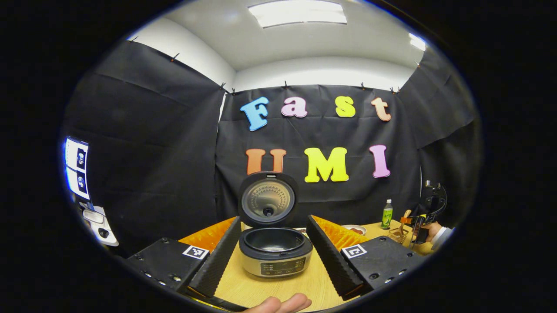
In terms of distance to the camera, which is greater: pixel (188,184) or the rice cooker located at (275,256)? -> I'd go with pixel (188,184).
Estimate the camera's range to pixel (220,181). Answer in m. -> Close to 1.002 metres.
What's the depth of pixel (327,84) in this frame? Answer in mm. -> Around 1129 millimetres.
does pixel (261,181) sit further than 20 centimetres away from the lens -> Yes
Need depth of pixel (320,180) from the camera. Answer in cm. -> Depth: 91.6 centimetres.
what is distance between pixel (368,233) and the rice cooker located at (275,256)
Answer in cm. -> It comes to 60.2 centimetres.
